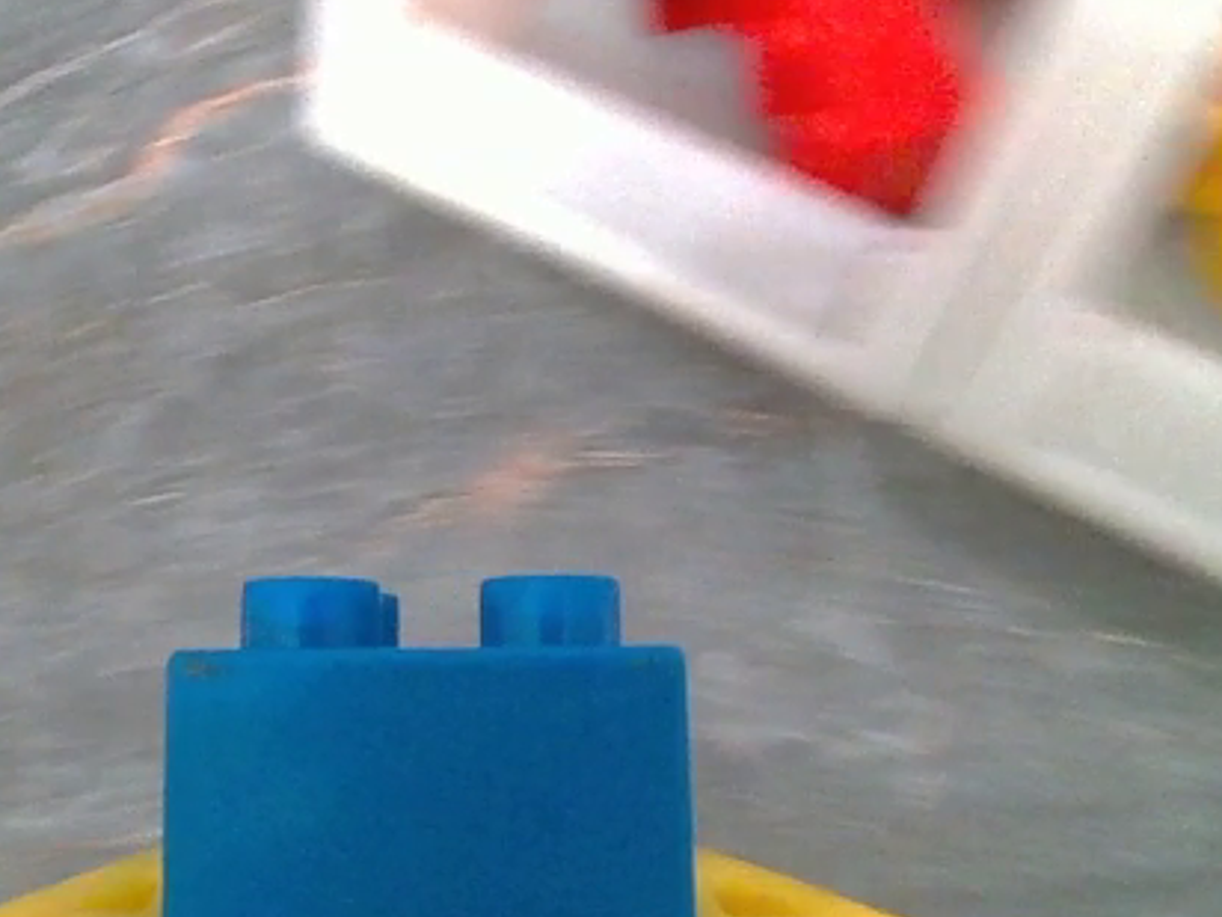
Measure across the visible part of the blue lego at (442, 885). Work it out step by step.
Real size ≈ 3.1 cm
Edges: (163, 889), (691, 883)
Size in the image = √((691 − 163)² + (889 − 883)²) = 528 px
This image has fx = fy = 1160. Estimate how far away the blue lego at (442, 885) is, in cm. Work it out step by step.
Depth = focal length × real size / size in the image = 1160 × 3.1 / 528 = 6.8 cm
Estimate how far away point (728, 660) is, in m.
0.205
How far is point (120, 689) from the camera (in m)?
0.230
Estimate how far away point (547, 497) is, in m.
0.220
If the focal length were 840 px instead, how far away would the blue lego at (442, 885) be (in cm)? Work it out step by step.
Depth = focal length × real size / size in the image = 840 × 3.1 / 528 = 4.9 cm
